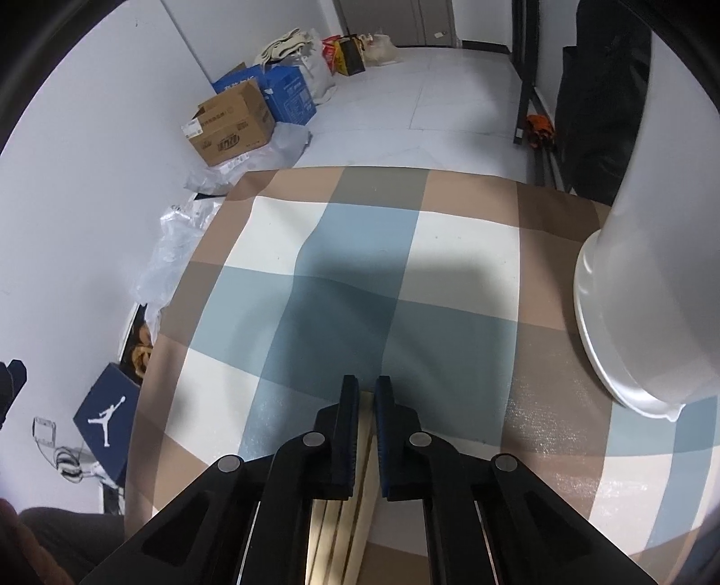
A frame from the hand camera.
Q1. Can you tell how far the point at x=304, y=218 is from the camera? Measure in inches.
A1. 7.0in.

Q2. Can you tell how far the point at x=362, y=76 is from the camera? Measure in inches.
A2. 44.8in.

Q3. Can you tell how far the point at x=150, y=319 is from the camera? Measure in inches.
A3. 22.4in.

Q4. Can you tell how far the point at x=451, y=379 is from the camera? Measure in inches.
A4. 4.8in.

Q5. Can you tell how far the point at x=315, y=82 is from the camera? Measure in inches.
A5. 37.2in.

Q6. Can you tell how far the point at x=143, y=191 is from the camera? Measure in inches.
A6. 24.1in.

